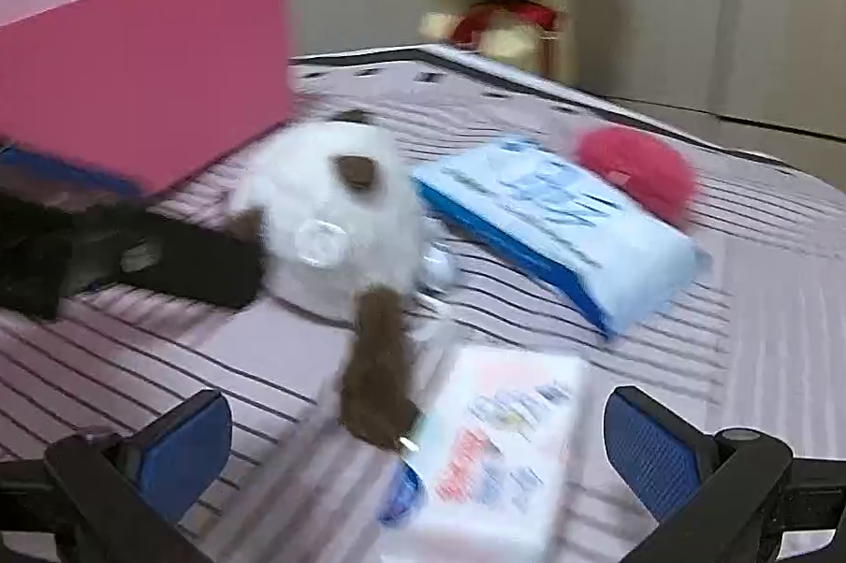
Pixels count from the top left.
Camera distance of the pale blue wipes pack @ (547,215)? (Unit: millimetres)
287 mm, roughly.

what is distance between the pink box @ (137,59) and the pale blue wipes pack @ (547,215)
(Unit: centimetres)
I'd say 20.4 cm.

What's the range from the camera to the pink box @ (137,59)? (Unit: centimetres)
Looks like 30.7 cm.

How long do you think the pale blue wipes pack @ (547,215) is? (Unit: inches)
4.4 in or so.

